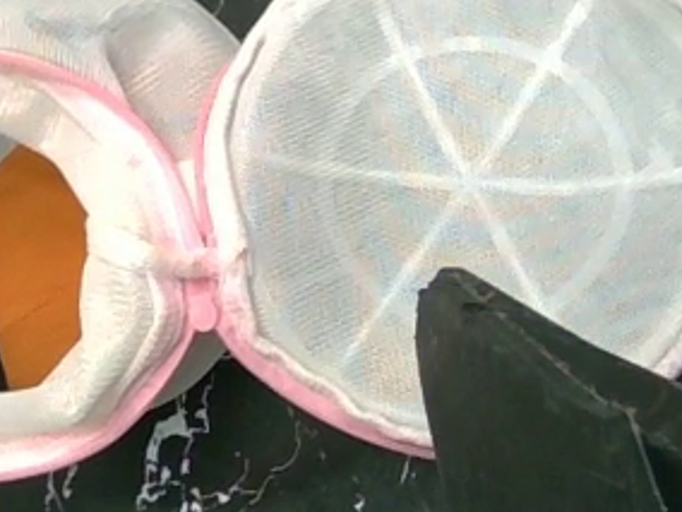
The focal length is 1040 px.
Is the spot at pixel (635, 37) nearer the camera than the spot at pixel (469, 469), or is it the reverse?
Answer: The spot at pixel (469, 469)
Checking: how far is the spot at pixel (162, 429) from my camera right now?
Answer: 36.4 centimetres
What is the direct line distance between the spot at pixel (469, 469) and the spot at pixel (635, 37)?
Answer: 21.3 centimetres
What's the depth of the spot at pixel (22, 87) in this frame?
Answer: 31.0 centimetres
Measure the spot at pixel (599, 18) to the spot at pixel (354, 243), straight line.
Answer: 9.8 centimetres
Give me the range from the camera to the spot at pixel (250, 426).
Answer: 34.9 centimetres
